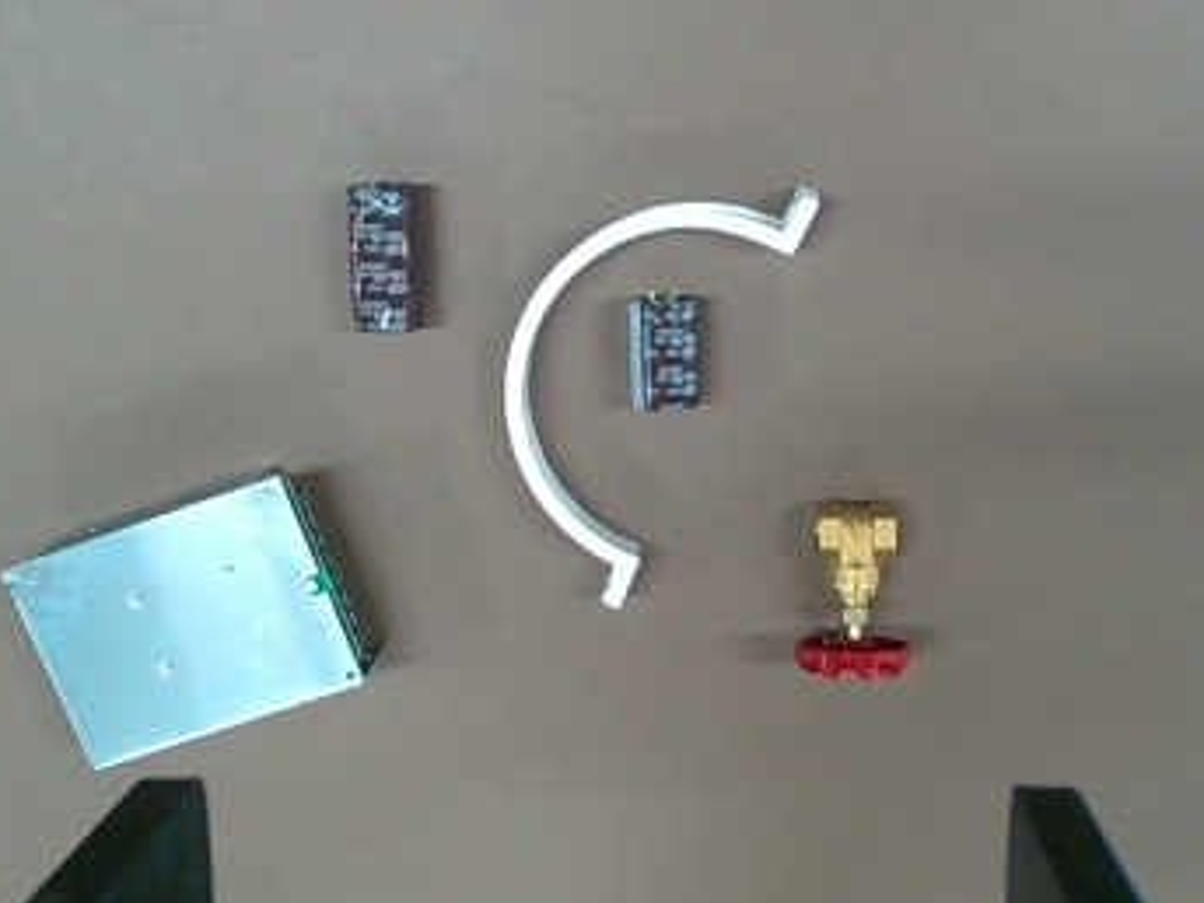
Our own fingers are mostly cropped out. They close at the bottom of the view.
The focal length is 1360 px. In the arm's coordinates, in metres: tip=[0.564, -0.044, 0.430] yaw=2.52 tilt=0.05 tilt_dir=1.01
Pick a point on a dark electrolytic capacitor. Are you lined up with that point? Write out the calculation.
Dark electrolytic capacitor: pixel (663, 323)
Going straight down, the gripper lands at: (666, 358)
Gap right in the image ≈ -0.001 m
Gap up in the image ≈ 0.014 m
Image right, in the arm's axes = (cos(yaw), sin(yaw)) = (cos(2.52), sin(2.52)) = (-0.813, 0.582)
Image up, in the arm's axes = (-sin(yaw), cos(yaw)) = (-0.582, -0.813)
Move = gap right × image right + gap up × image up = -0.001 × (-0.813, 0.582) + 0.014 × (-0.582, -0.813) = (-0.007, -0.012) m
Target = tip + move = (0.564, -0.044) + (-0.007, -0.012) = (0.557, -0.056) m
Length of the move = √((-0.007)² + (-0.012)²) = 0.014 m
Lined up (within 0.02 m)? 0.014 < 0.02, so yes
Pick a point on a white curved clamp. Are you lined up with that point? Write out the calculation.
White curved clamp: pixel (747, 225)
Going straight down, the gripper lands at: (666, 358)
Gap right in the image ≈ 0.034 m
Gap up in the image ≈ 0.054 m
Image right, in the arm's axes = (cos(yaw), sin(yaw)) = (cos(2.52), sin(2.52)) = (-0.813, 0.582)
Image up, in the arm's axes = (-sin(yaw), cos(yaw)) = (-0.582, -0.813)
Move = gap right × image right + gap up × image up = 0.034 × (-0.813, 0.582) + 0.054 × (-0.582, -0.813) = (-0.059, -0.024) m
Target = tip + move = (0.564, -0.044) + (-0.059, -0.024) = (0.505, -0.068) m
Length of the move = √((-0.059)² + (-0.024)²) = 0.064 m
Lined up (within 0.02 m)? 0.064 ≥ 0.02, so no
